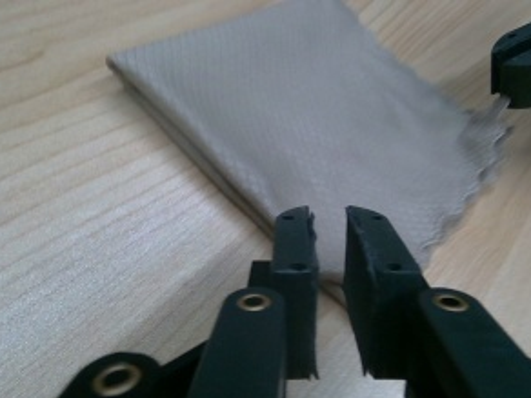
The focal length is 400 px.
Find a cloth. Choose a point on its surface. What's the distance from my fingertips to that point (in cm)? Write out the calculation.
Where the fingertips would meet: at (323, 244), depth: about 11.4 cm
Cloth: at (311, 124), depth: about 16.2 cm
Ahead = object depth - fingertip depth = 16.2 - 11.4 = 4.8 cm
Right of the fingertips: about 0.0 cm
Down from the fingertips: about -4.6 cm
Straight-line distance = sqrt(ahead^2 + right^2 + down^2) = sqrt(4.8^2 + 0.0^2 + (-4.6)^2) = 6.6 cm
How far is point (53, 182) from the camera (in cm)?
11.9
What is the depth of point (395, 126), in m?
0.176
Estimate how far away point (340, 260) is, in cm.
11.7
